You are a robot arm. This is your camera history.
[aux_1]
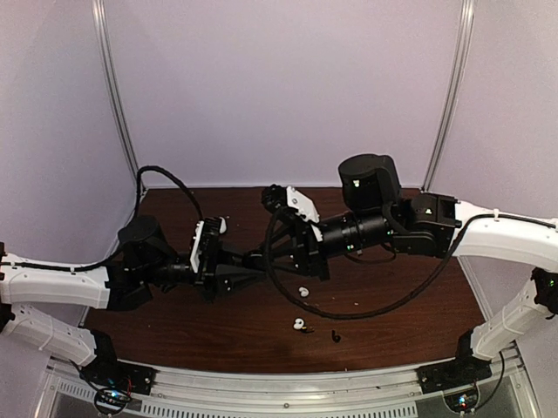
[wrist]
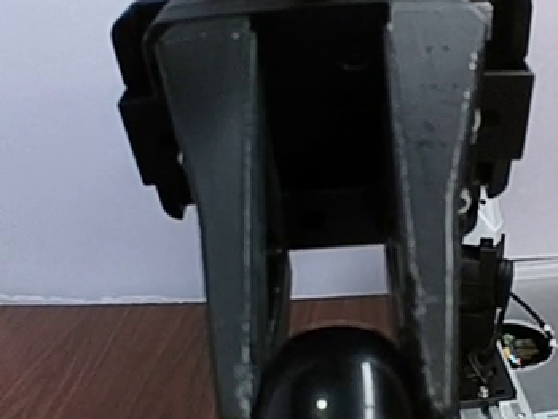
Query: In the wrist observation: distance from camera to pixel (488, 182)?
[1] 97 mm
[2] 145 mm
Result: 2
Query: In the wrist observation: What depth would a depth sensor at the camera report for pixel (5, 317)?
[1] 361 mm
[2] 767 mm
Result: 2
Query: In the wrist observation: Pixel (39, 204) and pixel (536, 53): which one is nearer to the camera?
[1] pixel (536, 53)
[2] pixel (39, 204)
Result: 1
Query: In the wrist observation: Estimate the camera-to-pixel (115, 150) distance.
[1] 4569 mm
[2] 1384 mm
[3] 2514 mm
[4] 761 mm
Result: 4
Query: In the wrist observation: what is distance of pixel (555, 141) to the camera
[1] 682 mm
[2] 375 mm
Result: 1
